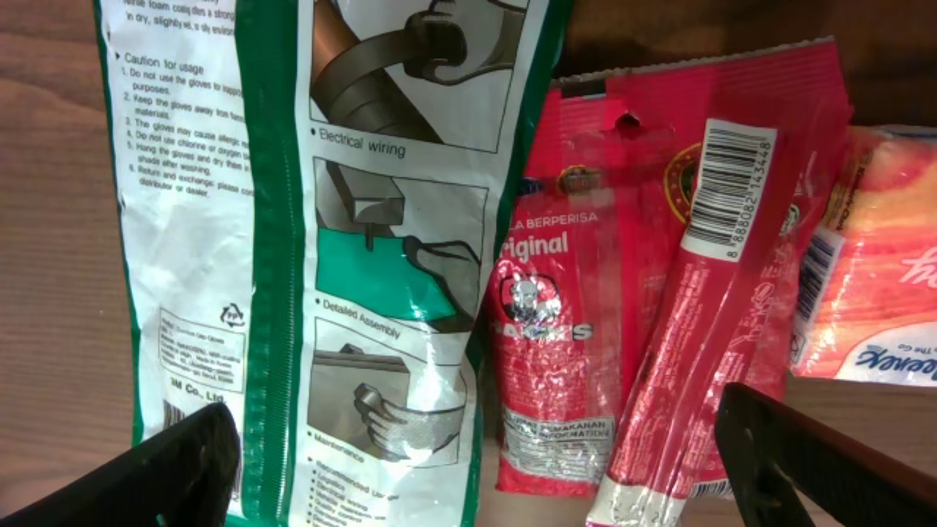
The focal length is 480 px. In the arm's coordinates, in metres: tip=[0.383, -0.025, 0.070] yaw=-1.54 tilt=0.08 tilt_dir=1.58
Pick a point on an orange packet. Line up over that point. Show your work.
Orange packet: at (871, 264)
Going straight down, the gripper lands at: (476, 331)
Error right in the image: about 0.108 m
Error up in the image: about 0.018 m
Image right, in the arm's axes = (cos(yaw), sin(yaw)) = (cos(-1.54), sin(-1.54)) = (0.031, -1.000)
Image up, in the arm's axes = (-sin(yaw), cos(yaw)) = (1.000, 0.031)
Move = error right * image right + error up * image up = 0.108 * (0.031, -1.000) + 0.018 * (1.000, 0.031) = (0.021, -0.107) m
Target = tip + move = (0.383, -0.025) + (0.021, -0.107) = (0.404, -0.132) m
Distance to move = sqrt(0.021^2 + (-0.107)^2) = 0.109 m
Already lined up (within 0.02 m)? 0.109 >= 0.02, so no
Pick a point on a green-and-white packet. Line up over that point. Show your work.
Green-and-white packet: at (366, 220)
Going straight down, the gripper lands at: (476, 331)
Error right in the image: about -0.028 m
Error up in the image: about 0.031 m
Image right, in the arm's axes = (cos(yaw), sin(yaw)) = (cos(-1.54), sin(-1.54)) = (0.031, -1.000)
Image up, in the arm's axes = (-sin(yaw), cos(yaw)) = (1.000, 0.031)
Move = error right * image right + error up * image up = -0.028 * (0.031, -1.000) + 0.031 * (1.000, 0.031) = (0.030, 0.029) m
Target = tip + move = (0.383, -0.025) + (0.030, 0.029) = (0.413, 0.004) m
Distance to move = sqrt(0.030^2 + 0.029^2) = 0.042 m
Already lined up (within 0.02 m)? 0.042 >= 0.02, so no
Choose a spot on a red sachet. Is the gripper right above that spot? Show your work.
Red sachet: at (549, 337)
Going straight down, the gripper lands at: (476, 331)
Error right in the image: about 0.022 m
Error up in the image: about -0.011 m
Image right, in the arm's axes = (cos(yaw), sin(yaw)) = (cos(-1.54), sin(-1.54)) = (0.031, -1.000)
Image up, in the arm's axes = (-sin(yaw), cos(yaw)) = (1.000, 0.031)
Move = error right * image right + error up * image up = 0.022 * (0.031, -1.000) + (-0.011) * (1.000, 0.031) = (-0.010, -0.022) m
Target = tip + move = (0.383, -0.025) + (-0.010, -0.022) = (0.373, -0.047) m
Distance to move = sqrt((-0.010)^2 + (-0.022)^2) = 0.024 m
Lined up (within 0.02 m)? 0.024 >= 0.02, so no
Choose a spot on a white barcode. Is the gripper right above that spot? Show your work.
White barcode: at (732, 185)
Going straight down, the gripper lands at: (476, 331)
Error right in the image: about 0.062 m
Error up in the image: about 0.040 m
Image right, in the arm's axes = (cos(yaw), sin(yaw)) = (cos(-1.54), sin(-1.54)) = (0.031, -1.000)
Image up, in the arm's axes = (-sin(yaw), cos(yaw)) = (1.000, 0.031)
Move = error right * image right + error up * image up = 0.062 * (0.031, -1.000) + 0.040 * (1.000, 0.031) = (0.042, -0.061) m
Target = tip + move = (0.383, -0.025) + (0.042, -0.061) = (0.425, -0.086) m
Distance to move = sqrt(0.042^2 + (-0.061)^2) = 0.074 m
Lined up (within 0.02 m)? 0.074 >= 0.02, so no
